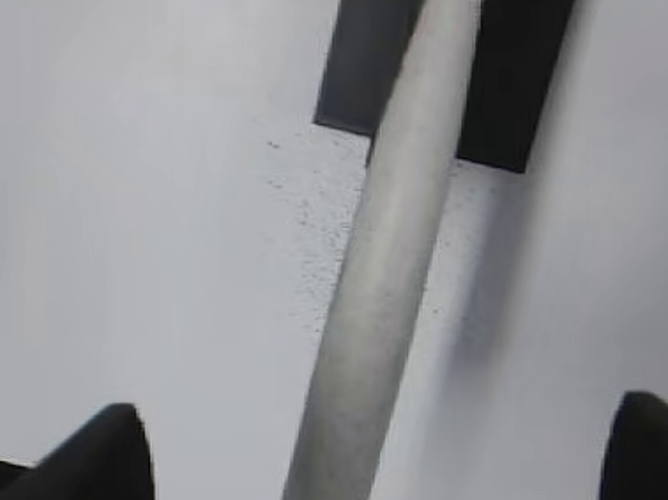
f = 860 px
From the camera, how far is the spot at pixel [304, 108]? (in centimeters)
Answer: about 31.8 centimeters
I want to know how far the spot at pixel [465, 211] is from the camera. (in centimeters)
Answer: about 31.7 centimeters
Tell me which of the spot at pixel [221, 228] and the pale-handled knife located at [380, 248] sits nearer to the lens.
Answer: the pale-handled knife located at [380, 248]
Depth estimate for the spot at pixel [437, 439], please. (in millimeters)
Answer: about 335 millimeters
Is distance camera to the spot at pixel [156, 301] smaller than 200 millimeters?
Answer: no
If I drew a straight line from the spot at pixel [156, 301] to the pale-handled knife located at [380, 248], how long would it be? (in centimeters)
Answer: about 18.2 centimeters
